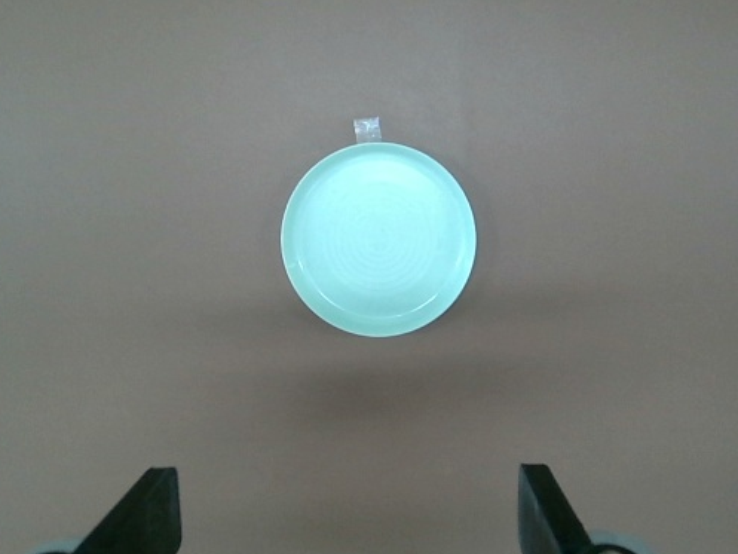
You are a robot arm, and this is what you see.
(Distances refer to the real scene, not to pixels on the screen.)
Can you measure point (521,69) to point (484,27)?
Answer:
5.2 centimetres.
Estimate the camera's range to point (333,259).
Answer:
56.4 centimetres.
Estimate how far point (660,404) lies from point (633,438) in the physical scene.
Answer:
4.4 centimetres.
Find the distance between point (521,69) and the camera.
Answer:
52.8 centimetres.
